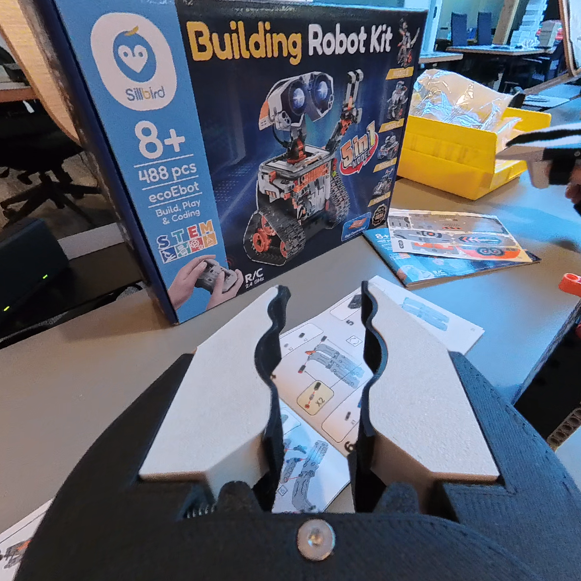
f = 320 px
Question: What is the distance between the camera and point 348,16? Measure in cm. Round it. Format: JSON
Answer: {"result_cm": 27}

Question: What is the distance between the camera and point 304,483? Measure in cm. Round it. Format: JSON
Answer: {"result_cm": 18}

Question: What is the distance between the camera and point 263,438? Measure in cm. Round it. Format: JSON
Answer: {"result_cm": 7}

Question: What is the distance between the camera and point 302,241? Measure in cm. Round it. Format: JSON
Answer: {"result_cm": 37}

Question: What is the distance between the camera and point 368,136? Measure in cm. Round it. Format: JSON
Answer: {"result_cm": 35}

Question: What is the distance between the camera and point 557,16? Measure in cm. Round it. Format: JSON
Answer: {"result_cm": 435}

